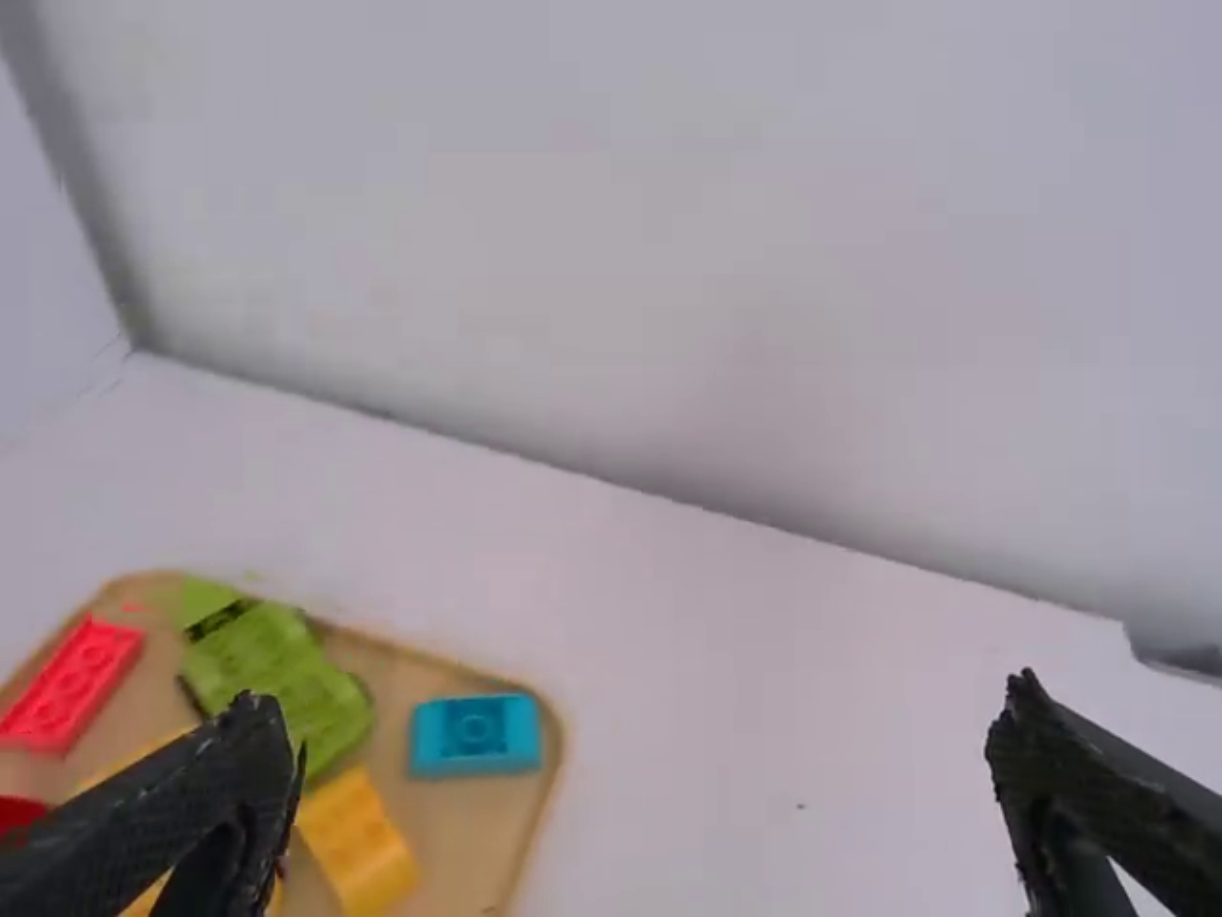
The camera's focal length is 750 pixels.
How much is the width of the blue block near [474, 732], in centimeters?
3.6
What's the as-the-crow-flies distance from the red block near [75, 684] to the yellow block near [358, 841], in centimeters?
17.1
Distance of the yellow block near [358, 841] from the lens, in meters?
0.313
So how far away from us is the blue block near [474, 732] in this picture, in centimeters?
35.5
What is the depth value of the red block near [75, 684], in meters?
0.361
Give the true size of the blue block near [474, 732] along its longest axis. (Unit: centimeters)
6.1
